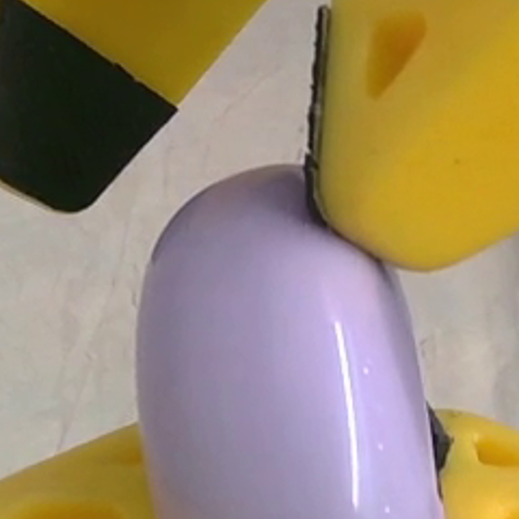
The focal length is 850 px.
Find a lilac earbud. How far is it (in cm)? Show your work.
Pixel: (275, 362)
Edges: (144, 441), (422, 398)
Size in the image = √((422 − 144)² + (441 − 398)²) = 281 px
Real size ≈ 2.1 cm
Depth = focal length × real size / size in the image = 850 × 2.1 / 281 = 6.4 cm
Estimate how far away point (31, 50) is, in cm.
10.0
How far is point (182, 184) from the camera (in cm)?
47.8
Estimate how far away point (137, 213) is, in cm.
45.7
